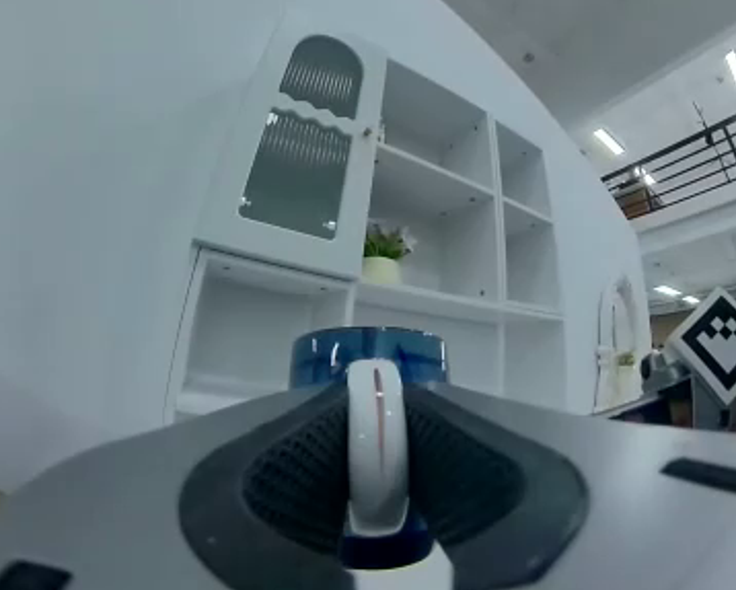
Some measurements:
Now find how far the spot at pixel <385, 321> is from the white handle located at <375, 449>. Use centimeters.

79.6 cm

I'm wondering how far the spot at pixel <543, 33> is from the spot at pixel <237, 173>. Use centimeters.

568.1 cm

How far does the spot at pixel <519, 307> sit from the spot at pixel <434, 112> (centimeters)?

65.6 cm

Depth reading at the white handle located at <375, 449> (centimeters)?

10.2 cm

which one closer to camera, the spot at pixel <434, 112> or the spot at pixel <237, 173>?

the spot at pixel <237, 173>

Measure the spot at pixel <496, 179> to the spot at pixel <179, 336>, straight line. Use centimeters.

86.7 cm

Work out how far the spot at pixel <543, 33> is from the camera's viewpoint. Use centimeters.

339.2 cm

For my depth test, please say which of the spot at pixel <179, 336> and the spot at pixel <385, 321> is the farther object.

the spot at pixel <385, 321>

